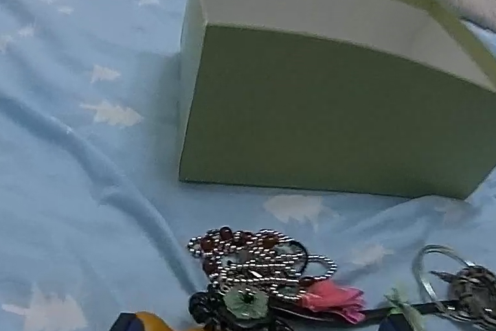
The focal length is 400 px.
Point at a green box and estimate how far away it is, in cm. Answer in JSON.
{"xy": [321, 76], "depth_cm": 19.5}
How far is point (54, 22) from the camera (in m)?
0.33
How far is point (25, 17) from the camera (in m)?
0.33
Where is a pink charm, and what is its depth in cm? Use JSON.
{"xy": [324, 296], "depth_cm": 19.8}
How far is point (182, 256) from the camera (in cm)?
20.7
